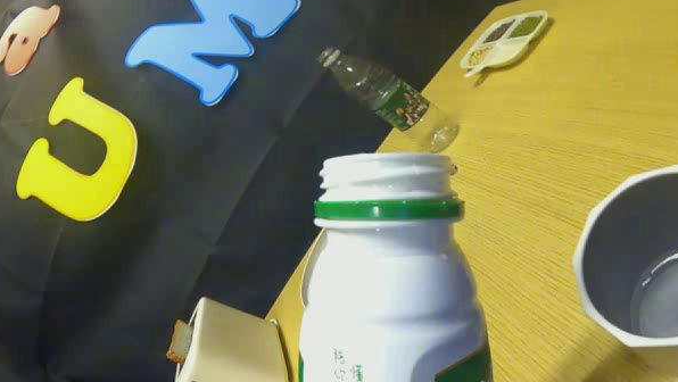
(1) Which is further off, the surface at (423, 299) or the beige toaster?
Solution: beige toaster
(2) Locate a plastic bottle with one point.
Solution: (388, 96)
(3) Find the white bottle and give the pixel.
Solution: (394, 359)
(4) Find the distance between the surface at (618, 129) and the camera. In centimeters, please. Number only.
Solution: 29
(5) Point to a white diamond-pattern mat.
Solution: can't see any white diamond-pattern mat
